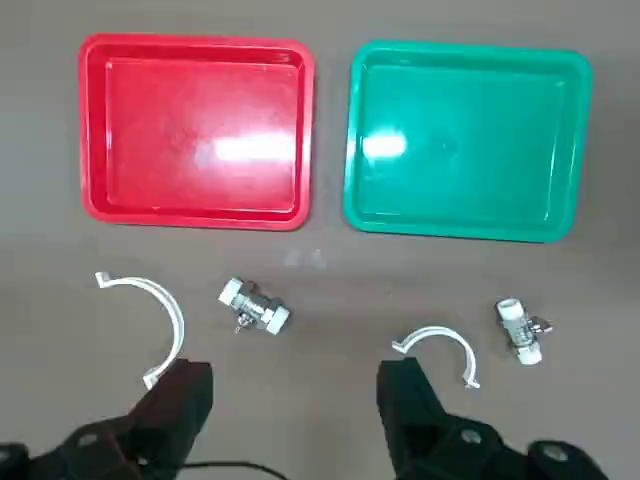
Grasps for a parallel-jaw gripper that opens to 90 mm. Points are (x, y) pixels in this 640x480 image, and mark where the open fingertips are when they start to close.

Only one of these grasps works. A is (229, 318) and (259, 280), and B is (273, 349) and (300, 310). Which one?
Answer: A

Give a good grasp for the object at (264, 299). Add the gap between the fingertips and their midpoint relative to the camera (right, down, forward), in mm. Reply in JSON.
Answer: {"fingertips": [[241, 329], [262, 286]], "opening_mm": 74, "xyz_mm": [-107, 97, 583]}

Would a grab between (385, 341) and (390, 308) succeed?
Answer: No

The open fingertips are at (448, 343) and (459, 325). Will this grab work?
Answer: Yes

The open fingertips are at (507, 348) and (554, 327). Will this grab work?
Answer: Yes

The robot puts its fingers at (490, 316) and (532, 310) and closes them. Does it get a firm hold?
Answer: Yes

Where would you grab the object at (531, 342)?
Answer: [[501, 337], [549, 314]]

